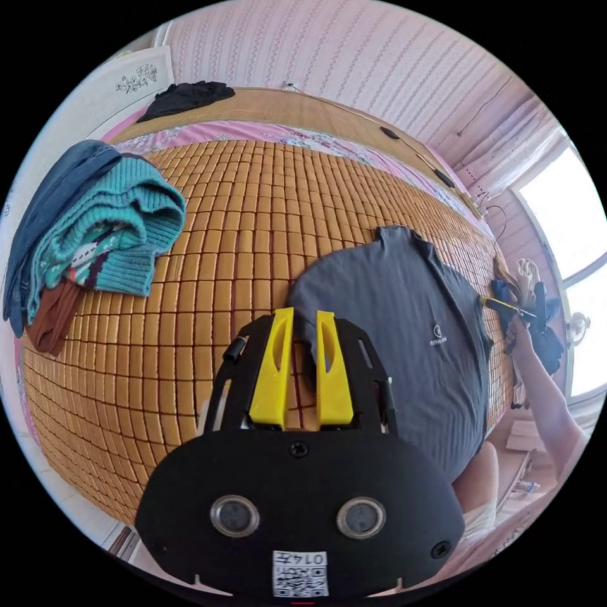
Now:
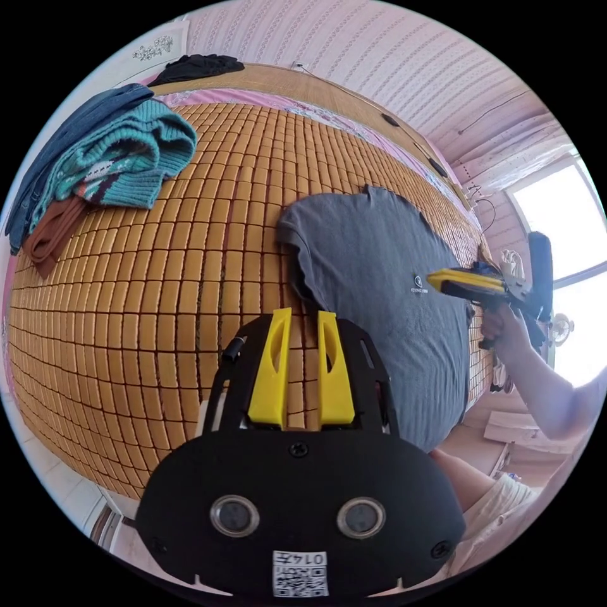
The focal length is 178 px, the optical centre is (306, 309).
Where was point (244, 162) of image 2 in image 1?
[242, 224]
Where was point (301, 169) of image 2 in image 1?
[306, 223]
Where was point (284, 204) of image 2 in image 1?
[291, 277]
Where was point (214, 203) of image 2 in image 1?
[214, 286]
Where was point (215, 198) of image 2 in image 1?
[215, 280]
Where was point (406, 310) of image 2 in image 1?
[425, 368]
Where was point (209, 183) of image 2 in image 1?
[206, 258]
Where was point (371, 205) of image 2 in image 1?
[385, 253]
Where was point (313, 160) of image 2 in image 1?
[318, 207]
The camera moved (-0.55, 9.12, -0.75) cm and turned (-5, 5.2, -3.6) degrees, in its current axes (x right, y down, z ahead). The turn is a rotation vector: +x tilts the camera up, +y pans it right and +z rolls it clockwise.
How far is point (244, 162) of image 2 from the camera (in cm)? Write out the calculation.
Match in image 1: (242, 224)
Lens distortion: too large to triangulate
Estimated depth: about 22.7 cm
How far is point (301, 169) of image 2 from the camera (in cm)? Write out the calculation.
Match in image 1: (306, 223)
Lens distortion: too large to triangulate
Estimated depth: about 26.6 cm
